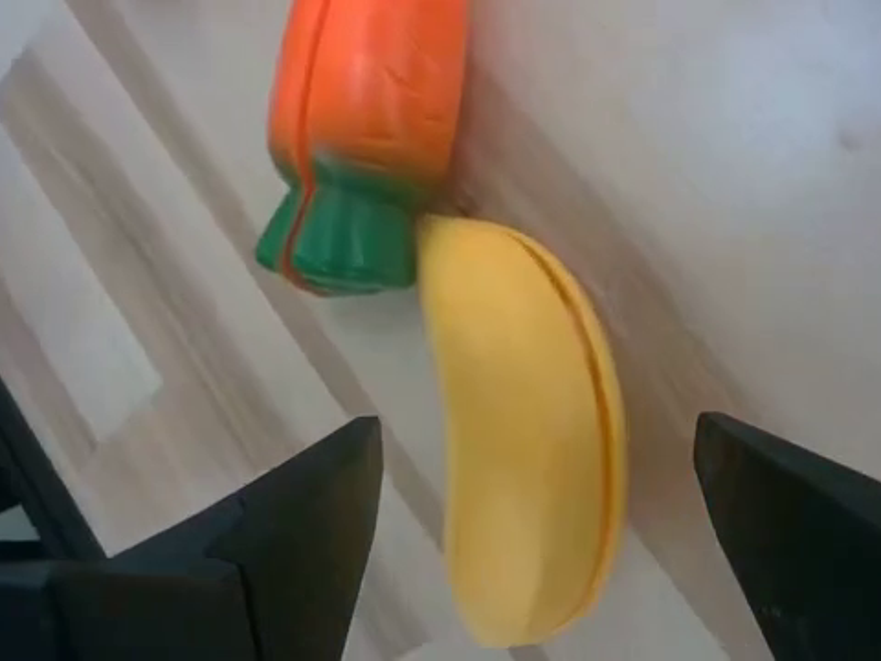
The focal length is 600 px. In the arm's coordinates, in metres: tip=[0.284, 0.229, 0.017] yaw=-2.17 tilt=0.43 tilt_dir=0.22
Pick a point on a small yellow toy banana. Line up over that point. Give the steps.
Small yellow toy banana: pixel (522, 441)
Where the gripper would land: (540, 435)
Gap right in the image: about -0.002 m
Gap up in the image: about -0.002 m
Image right, in the arm's axes = (cos(yaw), sin(yaw)) = (cos(-2.17), sin(-2.17)) = (-0.564, -0.826)
Image up, in the arm's axes = (-sin(yaw), cos(yaw)) = (0.826, -0.564)
Move = gap right * image right + gap up * image up = -0.002 * (-0.564, -0.826) + (-0.002) * (0.826, -0.564) = (-0.001, 0.003) m
Target = tip + move = (0.284, 0.229) + (-0.001, 0.003) = (0.283, 0.232) m
Distance to move = sqrt((-0.001)^2 + 0.003^2) = 0.003 m
Lined up before moving (within 0.02 m)? 0.003 < 0.02, so yes
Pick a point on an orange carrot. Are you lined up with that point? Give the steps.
Orange carrot: pixel (368, 100)
Where the gripper would land: (540, 435)
Gap right in the image: about -0.031 m
Gap up in the image: about 0.062 m
Image right, in the arm's axes = (cos(yaw), sin(yaw)) = (cos(-2.17), sin(-2.17)) = (-0.564, -0.826)
Image up, in the arm's axes = (-sin(yaw), cos(yaw)) = (0.826, -0.564)
Move = gap right * image right + gap up * image up = -0.031 * (-0.564, -0.826) + 0.062 * (0.826, -0.564) = (0.069, -0.009) m
Target = tip + move = (0.284, 0.229) + (0.069, -0.009) = (0.353, 0.220) m
Distance to move = sqrt(0.069^2 + (-0.009)^2) = 0.070 m
Lined up (within 0.02 m)? 0.070 >= 0.02, so no
